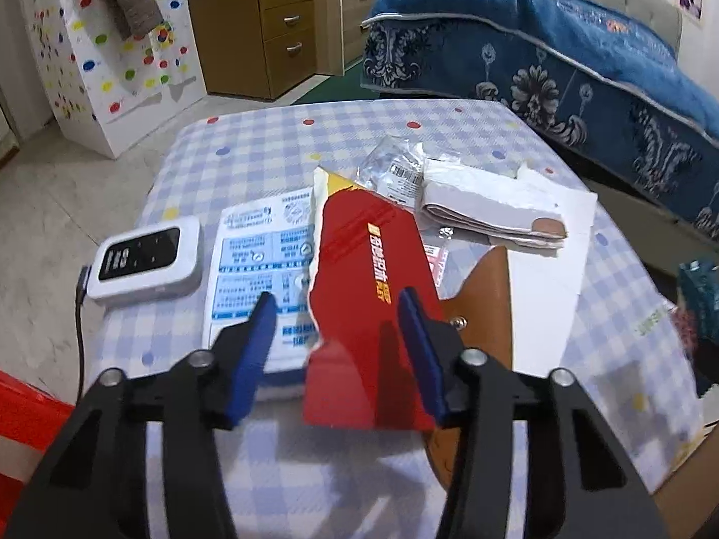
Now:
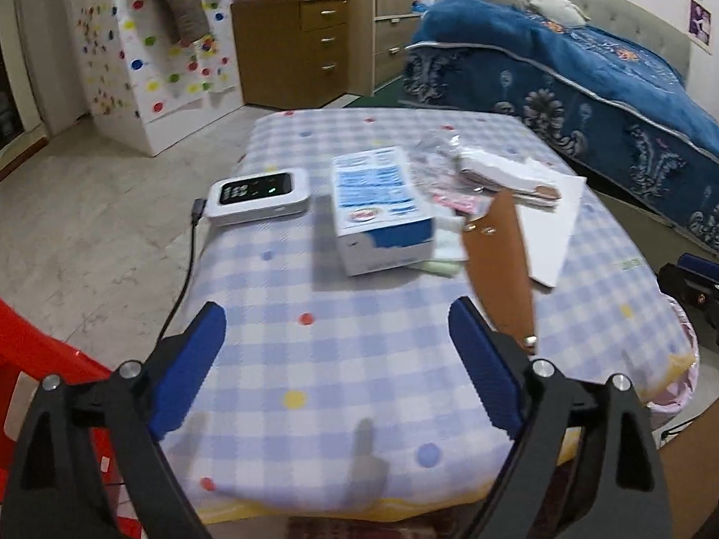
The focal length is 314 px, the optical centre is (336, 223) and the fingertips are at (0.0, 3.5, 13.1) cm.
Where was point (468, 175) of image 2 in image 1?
[434, 211]
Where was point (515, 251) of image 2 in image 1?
[499, 352]
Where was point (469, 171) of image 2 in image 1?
[435, 207]
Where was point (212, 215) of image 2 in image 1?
[92, 295]
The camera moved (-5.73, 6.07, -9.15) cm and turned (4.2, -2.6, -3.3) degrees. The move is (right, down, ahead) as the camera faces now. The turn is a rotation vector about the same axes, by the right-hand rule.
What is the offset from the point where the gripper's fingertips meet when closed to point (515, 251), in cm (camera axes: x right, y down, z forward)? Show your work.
Match in image 1: (499, 352)
Lens distortion: too large to triangulate
Depth: about 21.5 cm
Right of the camera: about 13.9 cm
Down from the camera: about 2.1 cm
Offset = (right, down, depth) - fingertips = (13.9, 2.1, 21.5) - (0.0, 3.5, 13.1) = (13.9, -1.4, 8.4) cm
Is that point where the fingertips would close? no
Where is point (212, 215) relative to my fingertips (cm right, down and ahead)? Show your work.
Match in image 1: (92, 295)
Lens distortion: too large to triangulate
Depth: about 26.3 cm
Right of the camera: about -11.0 cm
Down from the camera: about -0.8 cm
Offset = (right, down, depth) - fingertips = (-11.0, -0.8, 26.3) - (0.0, 3.5, 13.1) = (-11.0, -4.3, 13.2) cm
Is that point where the fingertips would close? no
